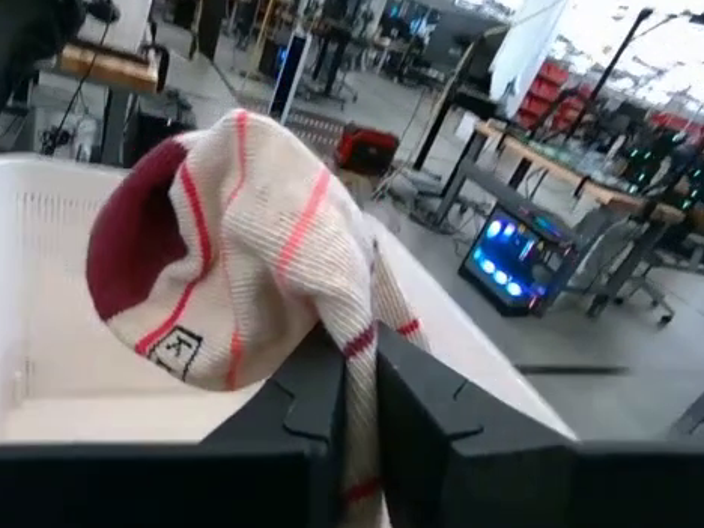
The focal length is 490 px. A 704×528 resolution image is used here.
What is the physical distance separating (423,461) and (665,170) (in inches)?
142.62

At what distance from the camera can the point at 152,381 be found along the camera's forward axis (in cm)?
42.6

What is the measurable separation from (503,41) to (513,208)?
1.276m

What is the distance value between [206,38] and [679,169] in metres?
4.140

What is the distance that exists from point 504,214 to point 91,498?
305.7 cm

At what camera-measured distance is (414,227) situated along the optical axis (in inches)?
137.62

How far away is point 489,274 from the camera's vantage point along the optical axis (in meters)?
3.014

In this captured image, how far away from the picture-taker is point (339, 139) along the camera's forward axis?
3.790 m

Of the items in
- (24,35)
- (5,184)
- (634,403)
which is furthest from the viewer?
(634,403)

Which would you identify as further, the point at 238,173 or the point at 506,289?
the point at 506,289

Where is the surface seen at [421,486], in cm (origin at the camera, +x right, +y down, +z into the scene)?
(1.0, 3.1, 6.9)

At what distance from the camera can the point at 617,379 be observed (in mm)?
2685

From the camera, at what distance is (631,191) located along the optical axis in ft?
9.368

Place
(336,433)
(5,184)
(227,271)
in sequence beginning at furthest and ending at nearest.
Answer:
(5,184) > (227,271) > (336,433)

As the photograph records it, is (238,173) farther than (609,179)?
No

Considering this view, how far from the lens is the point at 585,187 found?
2.743 metres

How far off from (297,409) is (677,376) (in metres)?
3.502

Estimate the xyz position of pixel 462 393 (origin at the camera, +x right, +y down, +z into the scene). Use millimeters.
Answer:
(16, 19, 72)

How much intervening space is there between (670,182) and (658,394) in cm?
121.9

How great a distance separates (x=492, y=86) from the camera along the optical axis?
11.483ft

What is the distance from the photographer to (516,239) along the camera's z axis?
287.4 cm

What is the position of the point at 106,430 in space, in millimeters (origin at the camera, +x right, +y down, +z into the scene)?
(-209, 142, 391)

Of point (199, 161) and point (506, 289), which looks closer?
point (199, 161)
